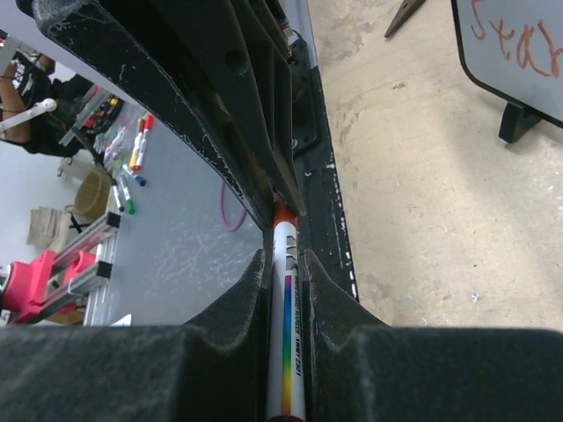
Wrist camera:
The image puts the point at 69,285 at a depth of 764mm.
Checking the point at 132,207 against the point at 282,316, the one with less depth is the point at 282,316.
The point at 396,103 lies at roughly 394mm from the camera.
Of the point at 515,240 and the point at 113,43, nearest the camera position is the point at 113,43.
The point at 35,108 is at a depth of 1432mm.
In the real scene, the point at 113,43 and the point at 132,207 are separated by 660mm, point to point.
